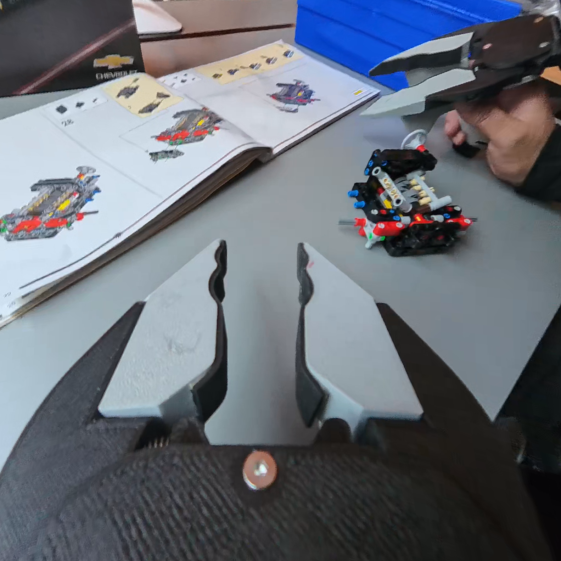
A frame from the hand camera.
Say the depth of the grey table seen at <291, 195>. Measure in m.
Roughly 0.26 m.
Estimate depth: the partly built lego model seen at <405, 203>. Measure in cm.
Roughly 23 cm.
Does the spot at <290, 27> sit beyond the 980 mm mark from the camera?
No.
